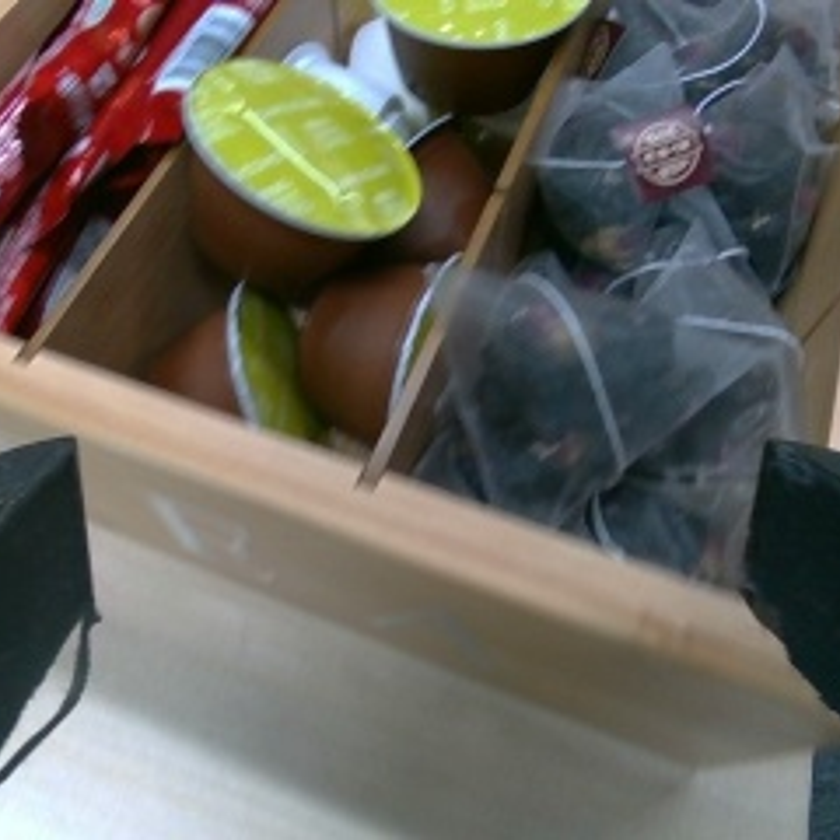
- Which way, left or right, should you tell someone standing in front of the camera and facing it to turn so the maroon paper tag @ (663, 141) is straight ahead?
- Left
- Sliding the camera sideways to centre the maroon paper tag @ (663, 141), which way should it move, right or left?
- Right
